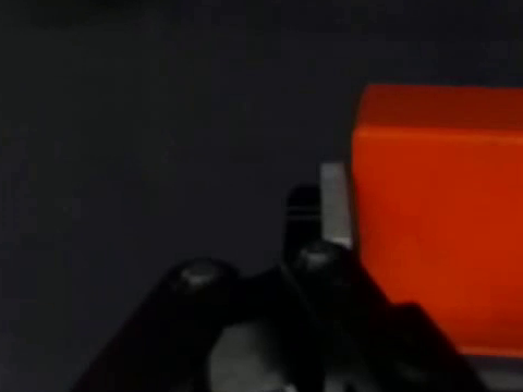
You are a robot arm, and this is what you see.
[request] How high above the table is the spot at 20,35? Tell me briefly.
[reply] The spot at 20,35 is 0.0 inches above the table.
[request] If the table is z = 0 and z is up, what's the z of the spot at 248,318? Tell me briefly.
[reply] Relative to the table, the height of the spot at 248,318 is 6.2 inches.
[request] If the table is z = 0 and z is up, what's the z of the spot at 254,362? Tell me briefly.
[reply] Relative to the table, the height of the spot at 254,362 is 6.3 inches.
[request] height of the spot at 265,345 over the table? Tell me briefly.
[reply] Relative to the table, the height of the spot at 265,345 is 6.2 inches.
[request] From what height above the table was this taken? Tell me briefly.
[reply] The camera is 10.3 inches above the table.
